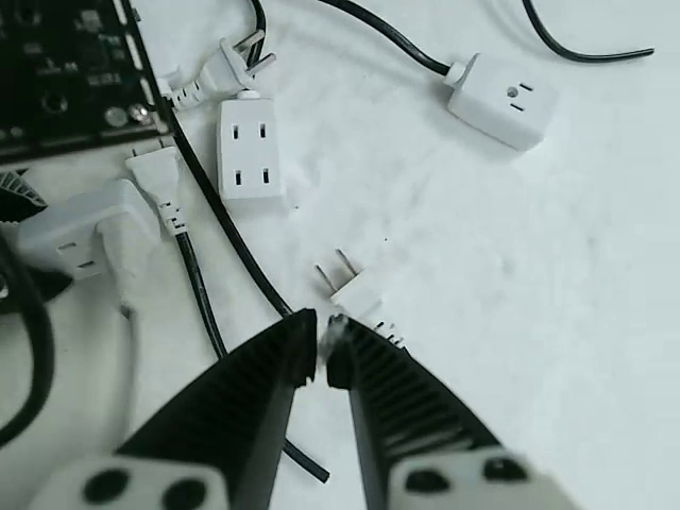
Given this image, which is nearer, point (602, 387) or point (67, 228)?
point (67, 228)

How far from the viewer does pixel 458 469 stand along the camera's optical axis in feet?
0.25

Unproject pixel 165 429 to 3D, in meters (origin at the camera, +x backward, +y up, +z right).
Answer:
(-0.087, -0.032, -0.030)

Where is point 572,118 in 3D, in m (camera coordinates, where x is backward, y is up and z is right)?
(-0.253, 0.068, 0.124)

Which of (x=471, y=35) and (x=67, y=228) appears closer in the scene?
(x=67, y=228)

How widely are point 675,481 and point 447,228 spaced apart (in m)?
0.16

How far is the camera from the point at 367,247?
229 mm

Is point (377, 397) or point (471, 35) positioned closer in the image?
point (377, 397)

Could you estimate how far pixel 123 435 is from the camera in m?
0.21

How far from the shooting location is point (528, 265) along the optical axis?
236 mm

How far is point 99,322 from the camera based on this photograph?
21.2 centimetres

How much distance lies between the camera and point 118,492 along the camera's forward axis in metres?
0.07

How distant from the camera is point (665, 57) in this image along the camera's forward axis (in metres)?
0.27

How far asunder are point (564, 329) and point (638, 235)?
0.06m

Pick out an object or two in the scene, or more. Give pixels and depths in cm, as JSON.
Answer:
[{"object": "white adapter", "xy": [79, 228], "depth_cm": 17.6}, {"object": "white two-prong plug", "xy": [357, 289], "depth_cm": 21.7}, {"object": "four-hole outlet block", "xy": [250, 148], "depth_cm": 21.4}]

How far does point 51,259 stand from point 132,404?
0.07m

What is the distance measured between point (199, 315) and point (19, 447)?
0.09 meters

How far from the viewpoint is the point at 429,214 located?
23.5 cm
